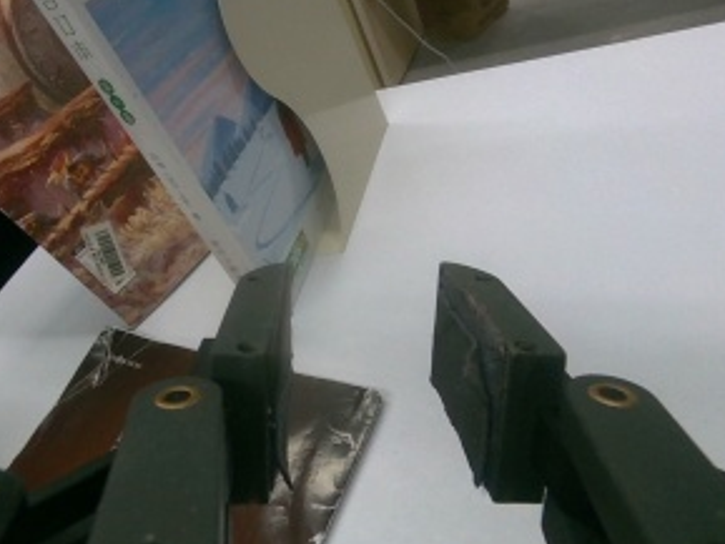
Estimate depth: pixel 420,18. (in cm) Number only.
189.8
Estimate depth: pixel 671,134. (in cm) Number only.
30.1
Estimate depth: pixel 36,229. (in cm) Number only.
31.4
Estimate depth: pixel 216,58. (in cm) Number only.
24.5
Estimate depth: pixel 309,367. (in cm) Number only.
28.1
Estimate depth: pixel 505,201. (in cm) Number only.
31.2
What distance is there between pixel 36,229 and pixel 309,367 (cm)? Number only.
18.9
